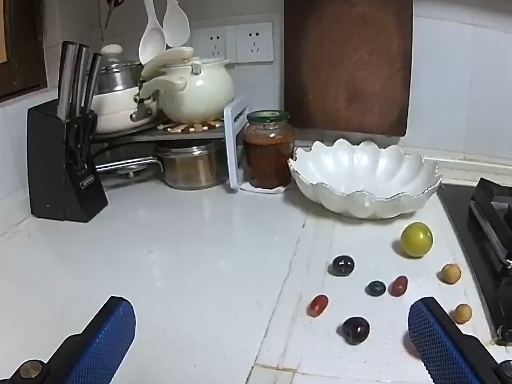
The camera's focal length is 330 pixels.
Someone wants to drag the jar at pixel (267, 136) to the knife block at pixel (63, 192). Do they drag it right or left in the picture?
left
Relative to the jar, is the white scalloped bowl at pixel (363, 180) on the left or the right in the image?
right
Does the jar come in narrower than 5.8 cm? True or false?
false
